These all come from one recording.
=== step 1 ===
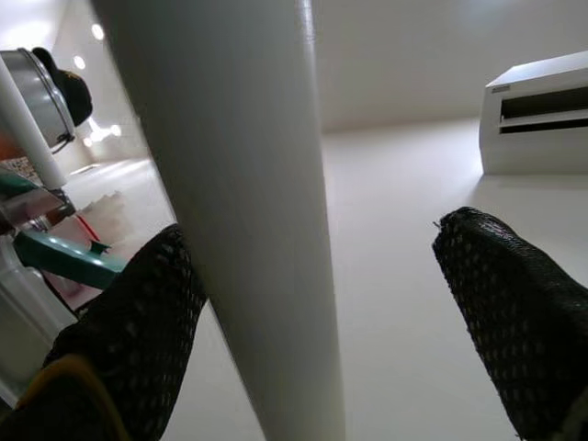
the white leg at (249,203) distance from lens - 67 mm
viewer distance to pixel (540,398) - 59 mm
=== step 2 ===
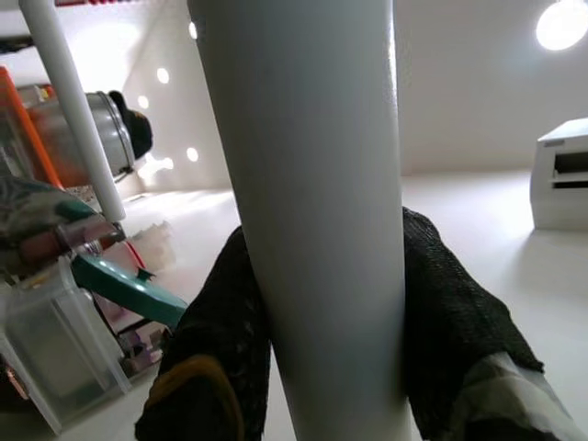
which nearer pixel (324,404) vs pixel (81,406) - Pixel (324,404)
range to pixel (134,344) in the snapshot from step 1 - 61 mm
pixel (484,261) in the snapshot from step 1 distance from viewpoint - 74 mm
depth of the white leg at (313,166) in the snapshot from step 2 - 55 mm
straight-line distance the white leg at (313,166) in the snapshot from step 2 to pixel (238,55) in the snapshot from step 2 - 19 mm
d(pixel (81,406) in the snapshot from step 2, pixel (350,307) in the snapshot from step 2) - 1003 mm
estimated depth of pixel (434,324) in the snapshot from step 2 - 60 mm
